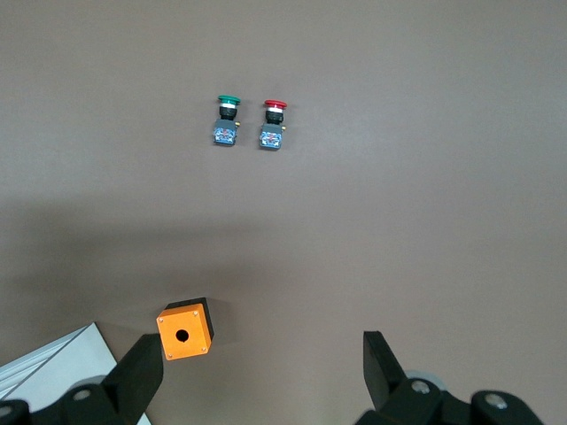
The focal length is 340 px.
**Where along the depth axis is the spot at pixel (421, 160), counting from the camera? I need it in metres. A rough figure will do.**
Somewhere near 0.61m.

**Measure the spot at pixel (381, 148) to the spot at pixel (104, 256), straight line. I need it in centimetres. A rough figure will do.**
Close to 53cm.

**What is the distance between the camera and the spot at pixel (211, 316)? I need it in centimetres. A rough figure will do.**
Around 64cm.

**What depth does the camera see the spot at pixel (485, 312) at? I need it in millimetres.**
It's roughly 646mm from the lens.

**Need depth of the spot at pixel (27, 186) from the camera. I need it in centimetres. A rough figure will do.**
About 60cm from the camera.

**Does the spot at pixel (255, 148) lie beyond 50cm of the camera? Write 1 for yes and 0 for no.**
1

